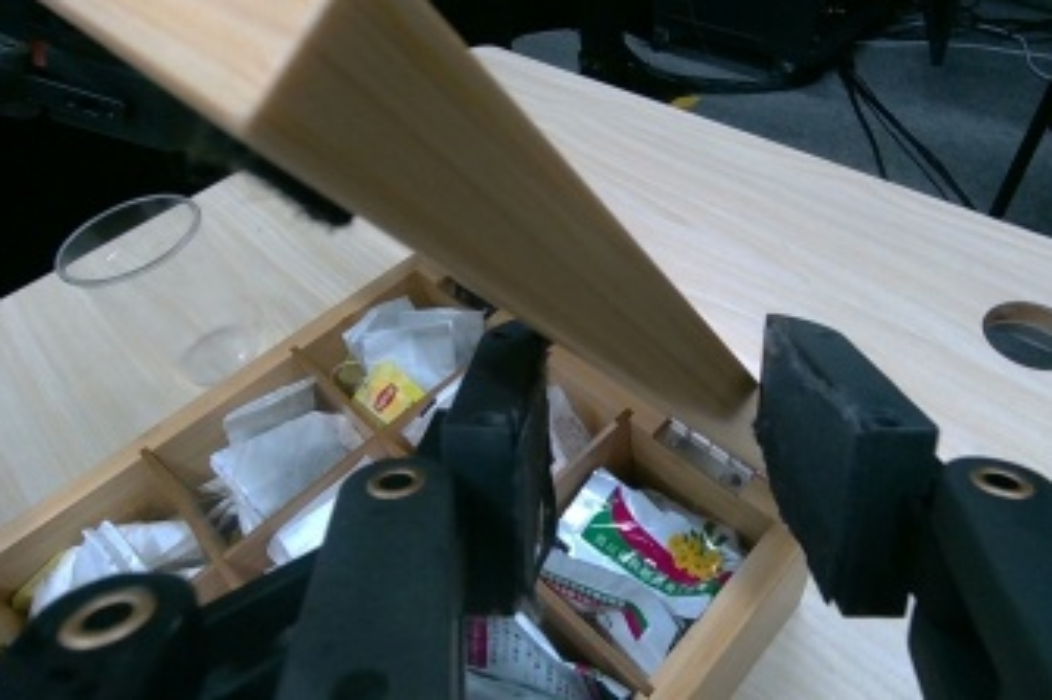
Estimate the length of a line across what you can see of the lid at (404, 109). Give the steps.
Actual size ≈ 1.4 cm
Endpoints: (341, 207), (454, 33)
Size in the image = √((454 - 341)² + (207 - 33)²) = 207 px
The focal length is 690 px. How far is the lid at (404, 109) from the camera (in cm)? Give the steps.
Depth = focal length × actual size / size in the image = 690 × 1.4 / 207 = 4.7 cm
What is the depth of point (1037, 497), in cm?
6.5
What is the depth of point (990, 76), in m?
1.740
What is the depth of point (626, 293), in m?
0.072
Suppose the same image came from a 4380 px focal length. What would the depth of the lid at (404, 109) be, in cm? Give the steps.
Depth = focal length × actual size / size in the image = 4380 × 1.4 / 207 = 29.6 cm
